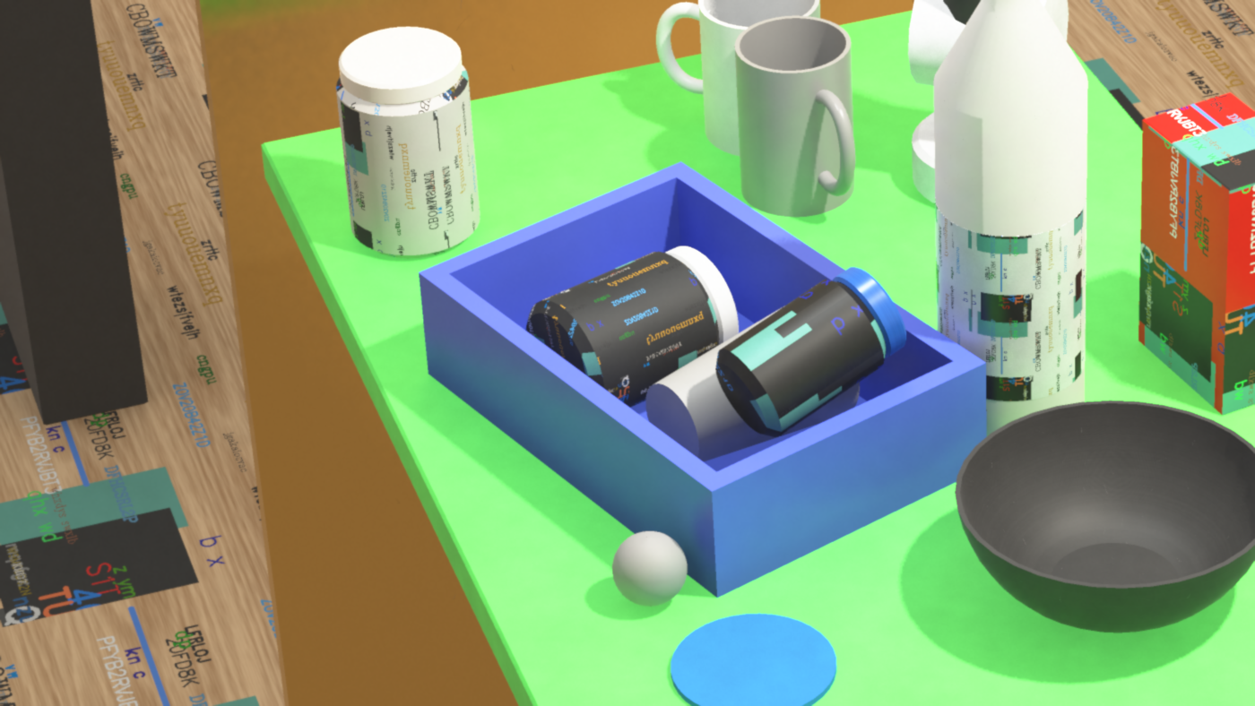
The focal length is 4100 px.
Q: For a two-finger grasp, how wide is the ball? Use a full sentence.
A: The real width of the ball is roughly 4 cm.
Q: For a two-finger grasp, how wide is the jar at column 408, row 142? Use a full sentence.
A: The real width of the jar at column 408, row 142 is roughly 8 cm.
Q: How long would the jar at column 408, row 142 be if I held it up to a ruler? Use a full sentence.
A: In real life, the jar at column 408, row 142 is about 15 cm long.
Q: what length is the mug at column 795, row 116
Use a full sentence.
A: Lengthwise, the mug at column 795, row 116 comes in at around 13 cm.
